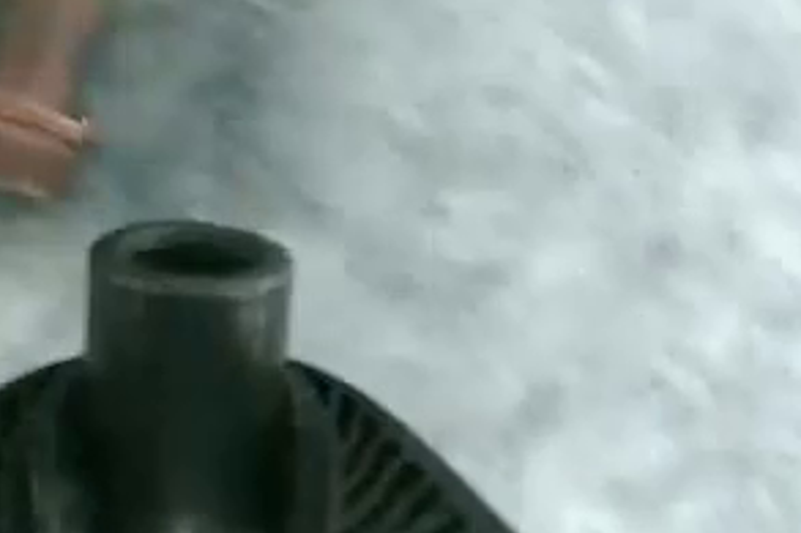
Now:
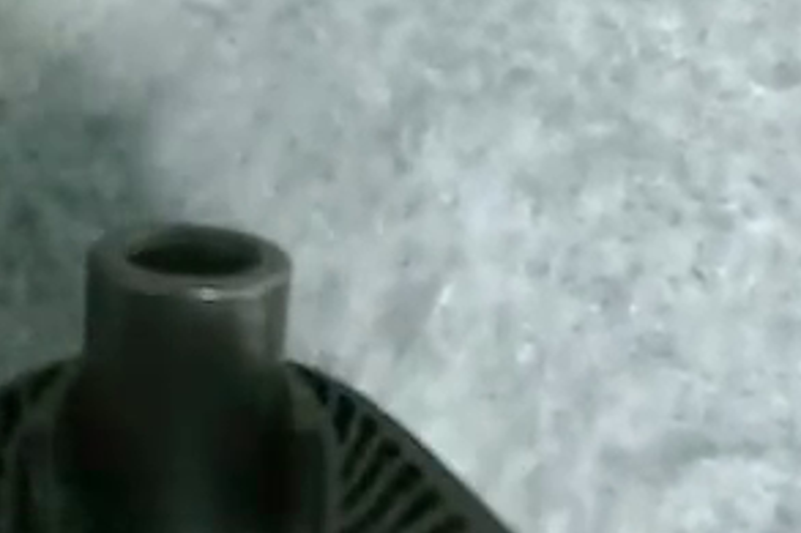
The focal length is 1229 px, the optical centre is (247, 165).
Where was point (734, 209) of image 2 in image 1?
out of view
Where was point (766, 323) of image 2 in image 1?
out of view
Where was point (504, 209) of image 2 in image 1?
[607, 508]
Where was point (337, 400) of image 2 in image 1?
on the gripper
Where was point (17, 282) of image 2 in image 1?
hidden
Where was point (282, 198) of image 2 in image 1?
hidden
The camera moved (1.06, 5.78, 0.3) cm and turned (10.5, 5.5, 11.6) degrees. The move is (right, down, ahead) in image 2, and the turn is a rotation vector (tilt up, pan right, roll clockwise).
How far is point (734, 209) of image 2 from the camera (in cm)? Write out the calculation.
In image 1: out of view, so can't triangulate
Depth ~ 15.6 cm
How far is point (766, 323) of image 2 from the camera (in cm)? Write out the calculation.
In image 1: out of view, so can't triangulate
Depth ~ 15.3 cm
